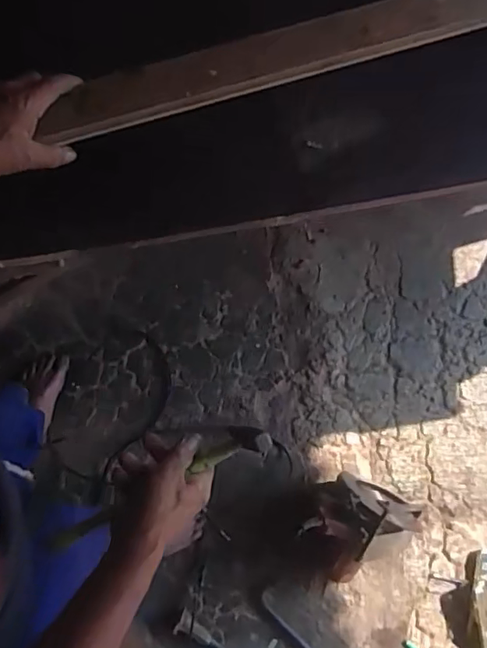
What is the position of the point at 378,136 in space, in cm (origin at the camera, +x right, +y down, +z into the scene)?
(16.2, -22.6, 68.8)

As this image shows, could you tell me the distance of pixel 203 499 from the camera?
0.555m

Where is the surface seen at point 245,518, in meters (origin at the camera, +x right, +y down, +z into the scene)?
(0.004, 0.445, 1.244)

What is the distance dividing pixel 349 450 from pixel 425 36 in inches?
36.33

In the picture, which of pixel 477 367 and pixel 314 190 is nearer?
pixel 314 190

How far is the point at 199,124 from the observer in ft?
2.056

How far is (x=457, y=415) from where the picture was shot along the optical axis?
1.349m

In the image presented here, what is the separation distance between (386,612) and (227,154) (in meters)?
1.103

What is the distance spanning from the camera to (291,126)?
0.662m

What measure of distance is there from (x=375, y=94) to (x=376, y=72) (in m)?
0.024

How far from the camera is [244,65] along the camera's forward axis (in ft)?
2.004

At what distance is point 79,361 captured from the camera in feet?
4.393

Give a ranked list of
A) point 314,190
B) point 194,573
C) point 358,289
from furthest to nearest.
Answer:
point 358,289 > point 194,573 > point 314,190

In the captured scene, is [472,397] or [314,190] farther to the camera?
[472,397]

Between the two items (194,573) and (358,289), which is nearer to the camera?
(194,573)

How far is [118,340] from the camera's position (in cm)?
136.1

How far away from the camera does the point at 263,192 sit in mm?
675

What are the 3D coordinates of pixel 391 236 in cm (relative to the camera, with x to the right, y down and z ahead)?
(37.0, -21.9, 142.1)

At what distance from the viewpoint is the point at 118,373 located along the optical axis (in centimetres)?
135.4

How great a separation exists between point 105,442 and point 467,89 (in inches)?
40.42

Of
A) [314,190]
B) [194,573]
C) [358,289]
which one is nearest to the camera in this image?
[314,190]

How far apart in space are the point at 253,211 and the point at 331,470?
82.2cm

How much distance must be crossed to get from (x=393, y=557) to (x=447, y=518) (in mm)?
156
